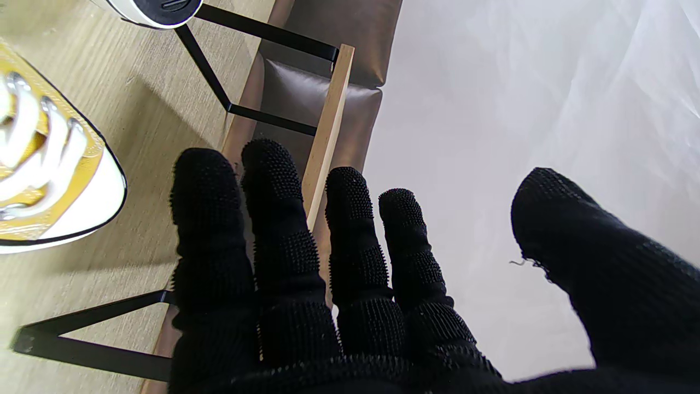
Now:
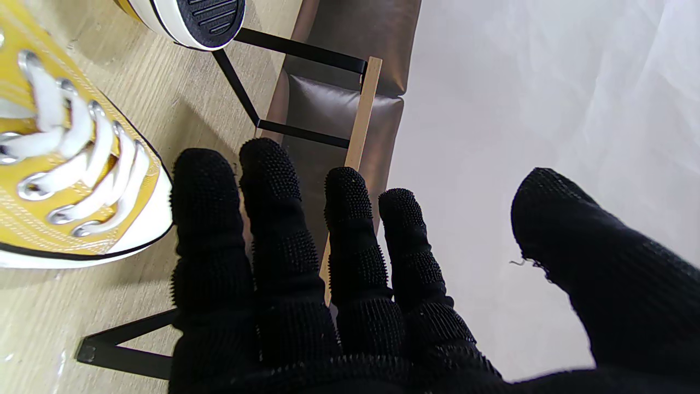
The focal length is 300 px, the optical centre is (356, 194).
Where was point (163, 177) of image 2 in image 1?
[108, 159]
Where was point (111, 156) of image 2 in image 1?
[38, 134]
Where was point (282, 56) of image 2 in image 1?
[257, 39]
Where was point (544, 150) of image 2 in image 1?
[520, 150]
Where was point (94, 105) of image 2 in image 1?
[15, 77]
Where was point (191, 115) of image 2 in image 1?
[150, 95]
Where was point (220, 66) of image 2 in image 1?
[184, 45]
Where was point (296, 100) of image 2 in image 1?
[271, 86]
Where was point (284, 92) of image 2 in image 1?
[259, 77]
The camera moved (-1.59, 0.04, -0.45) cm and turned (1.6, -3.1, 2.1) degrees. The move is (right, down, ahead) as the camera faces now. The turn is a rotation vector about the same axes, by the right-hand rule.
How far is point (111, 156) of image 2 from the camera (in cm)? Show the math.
In image 1: (38, 134)
Lens distortion: too large to triangulate
Depth ≈ 13.7 cm
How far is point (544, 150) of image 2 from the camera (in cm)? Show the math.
In image 1: (520, 150)
Lens distortion: small
Corrected for the turn = (520, 150) rotated by (-1.6, 3.1, -2.1) degrees = (539, 151)
Parallax in x = 539 − 544 = -5 px, too small to triangulate
Depth ≈ 51.2 cm
